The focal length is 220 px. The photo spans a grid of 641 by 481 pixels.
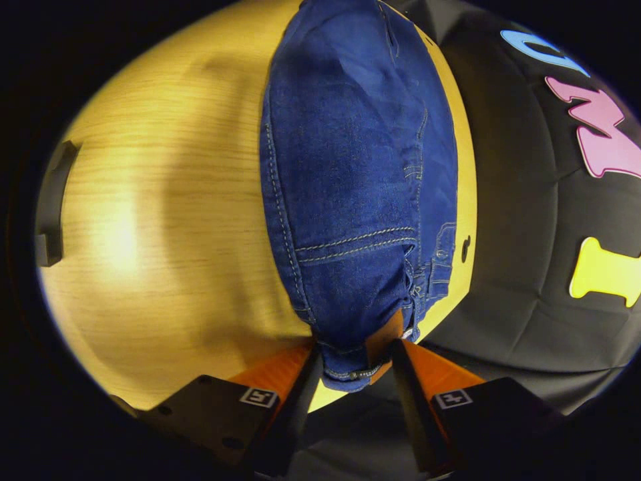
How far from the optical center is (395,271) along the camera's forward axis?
0.118 metres

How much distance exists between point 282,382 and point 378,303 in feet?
0.235

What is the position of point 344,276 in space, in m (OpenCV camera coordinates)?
(0.012, 0.021, 0.105)

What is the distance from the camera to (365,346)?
4.36 inches

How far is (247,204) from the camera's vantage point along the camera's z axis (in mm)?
101

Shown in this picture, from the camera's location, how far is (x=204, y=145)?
0.081m

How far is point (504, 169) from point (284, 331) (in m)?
0.615

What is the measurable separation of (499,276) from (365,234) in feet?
1.864

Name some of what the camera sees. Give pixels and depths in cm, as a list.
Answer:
- waist (357,347): 11.1 cm

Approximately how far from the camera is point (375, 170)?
10.5 centimetres

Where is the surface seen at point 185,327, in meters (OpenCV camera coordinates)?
(-0.070, 0.048, 0.084)

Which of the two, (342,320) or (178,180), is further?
(342,320)

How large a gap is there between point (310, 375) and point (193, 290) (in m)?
0.074

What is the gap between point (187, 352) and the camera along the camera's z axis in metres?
0.083

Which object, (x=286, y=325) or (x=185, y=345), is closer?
(x=185, y=345)

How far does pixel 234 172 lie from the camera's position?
3.67 inches

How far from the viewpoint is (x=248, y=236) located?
0.339ft

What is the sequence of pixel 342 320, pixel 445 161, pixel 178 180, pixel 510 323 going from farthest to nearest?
1. pixel 510 323
2. pixel 445 161
3. pixel 342 320
4. pixel 178 180
